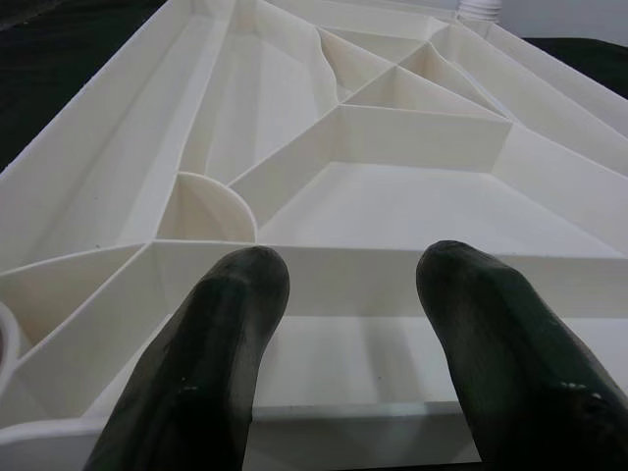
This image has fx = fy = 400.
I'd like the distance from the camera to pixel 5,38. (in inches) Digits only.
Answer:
12.3
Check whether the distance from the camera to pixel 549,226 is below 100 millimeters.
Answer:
No
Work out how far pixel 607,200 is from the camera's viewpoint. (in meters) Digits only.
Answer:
0.200
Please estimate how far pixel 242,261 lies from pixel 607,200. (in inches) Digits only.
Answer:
7.8
